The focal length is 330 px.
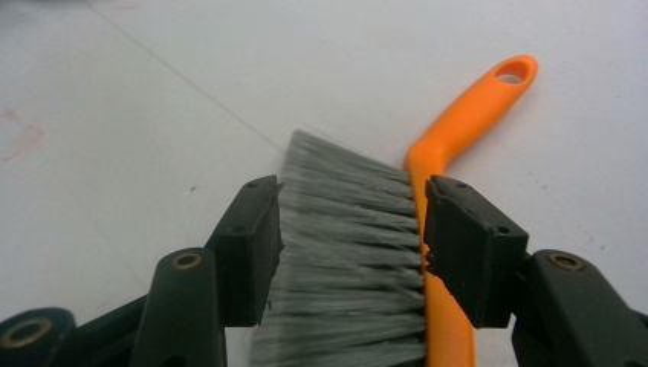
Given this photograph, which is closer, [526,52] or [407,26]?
[526,52]

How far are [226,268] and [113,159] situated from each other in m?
0.157

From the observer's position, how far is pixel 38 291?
0.489 feet

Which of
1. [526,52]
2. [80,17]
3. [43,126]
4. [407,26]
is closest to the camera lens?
[43,126]

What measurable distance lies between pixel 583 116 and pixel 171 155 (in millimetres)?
239

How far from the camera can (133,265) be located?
154mm

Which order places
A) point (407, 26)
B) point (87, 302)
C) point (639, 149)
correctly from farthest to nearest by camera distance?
point (407, 26) → point (639, 149) → point (87, 302)

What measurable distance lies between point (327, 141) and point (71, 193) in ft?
0.462

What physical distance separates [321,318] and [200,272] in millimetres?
81

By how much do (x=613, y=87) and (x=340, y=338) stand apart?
223 mm

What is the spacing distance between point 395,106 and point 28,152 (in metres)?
0.218

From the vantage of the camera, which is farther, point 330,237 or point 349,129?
point 349,129

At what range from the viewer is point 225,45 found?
242 mm

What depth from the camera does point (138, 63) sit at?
0.234m

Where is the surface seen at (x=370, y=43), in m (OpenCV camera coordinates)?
(0.034, -0.099, 0.236)

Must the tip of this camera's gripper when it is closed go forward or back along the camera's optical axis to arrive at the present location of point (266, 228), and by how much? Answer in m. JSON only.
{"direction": "back", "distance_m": 0.030}

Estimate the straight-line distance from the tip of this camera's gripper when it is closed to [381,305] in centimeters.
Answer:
5.0

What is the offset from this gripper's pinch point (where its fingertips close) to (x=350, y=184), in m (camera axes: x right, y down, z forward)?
(0.005, -0.006, 0.055)

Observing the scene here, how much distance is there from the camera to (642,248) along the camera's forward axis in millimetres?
150

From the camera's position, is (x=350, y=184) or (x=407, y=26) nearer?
(x=350, y=184)

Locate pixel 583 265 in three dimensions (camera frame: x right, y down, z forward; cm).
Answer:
(5.0, 1.6, 6.3)

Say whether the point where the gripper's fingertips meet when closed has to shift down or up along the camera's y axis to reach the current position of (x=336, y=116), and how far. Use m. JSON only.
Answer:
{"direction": "up", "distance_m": 0.046}

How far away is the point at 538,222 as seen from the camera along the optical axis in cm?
15.8

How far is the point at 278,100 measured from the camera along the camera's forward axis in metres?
0.209

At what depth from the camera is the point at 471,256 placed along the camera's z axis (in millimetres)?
75

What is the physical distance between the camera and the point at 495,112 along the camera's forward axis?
18.2 cm

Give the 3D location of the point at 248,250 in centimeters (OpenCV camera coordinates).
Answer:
(-1.6, 1.4, 6.9)
